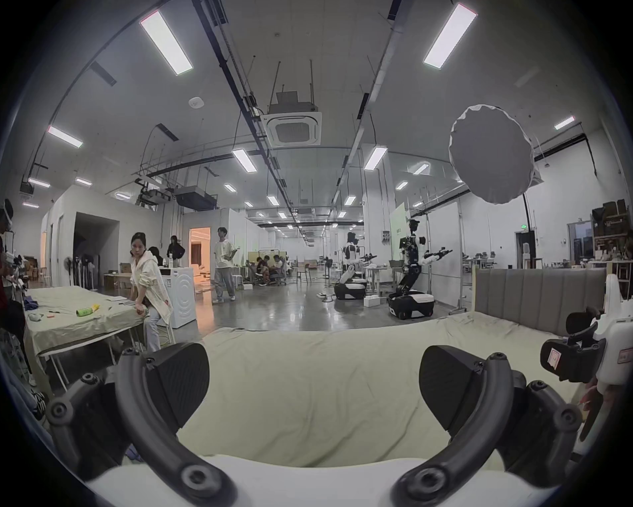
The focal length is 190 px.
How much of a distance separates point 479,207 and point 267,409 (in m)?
11.429

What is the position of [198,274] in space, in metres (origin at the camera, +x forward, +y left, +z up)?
(7.126, 5.109, -0.891)

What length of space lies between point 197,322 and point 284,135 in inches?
141.98

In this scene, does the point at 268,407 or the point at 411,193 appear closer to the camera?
the point at 268,407

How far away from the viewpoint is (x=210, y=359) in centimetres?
70.3

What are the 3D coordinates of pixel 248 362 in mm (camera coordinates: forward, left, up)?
(722, 305, -490)

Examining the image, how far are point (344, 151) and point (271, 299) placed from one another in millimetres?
6129

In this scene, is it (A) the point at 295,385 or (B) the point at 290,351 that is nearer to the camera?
(A) the point at 295,385

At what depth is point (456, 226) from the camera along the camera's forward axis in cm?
249.2

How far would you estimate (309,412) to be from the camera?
1.407ft

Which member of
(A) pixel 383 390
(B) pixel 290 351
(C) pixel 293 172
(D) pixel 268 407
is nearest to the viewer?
(D) pixel 268 407

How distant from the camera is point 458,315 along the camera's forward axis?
3.741 ft

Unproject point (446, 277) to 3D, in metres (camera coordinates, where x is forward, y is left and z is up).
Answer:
(2.872, -2.337, -0.424)

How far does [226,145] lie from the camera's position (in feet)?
18.036

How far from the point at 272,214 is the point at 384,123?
6.171m

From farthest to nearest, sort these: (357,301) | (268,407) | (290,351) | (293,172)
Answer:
1. (293,172)
2. (357,301)
3. (290,351)
4. (268,407)

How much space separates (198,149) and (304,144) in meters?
4.806

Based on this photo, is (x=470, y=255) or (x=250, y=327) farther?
(x=470, y=255)

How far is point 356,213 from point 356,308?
6032 millimetres

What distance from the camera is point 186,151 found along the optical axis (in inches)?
210.40

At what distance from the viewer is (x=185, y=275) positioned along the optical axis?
2.339 m

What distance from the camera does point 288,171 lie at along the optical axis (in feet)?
27.219

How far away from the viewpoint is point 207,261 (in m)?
7.138
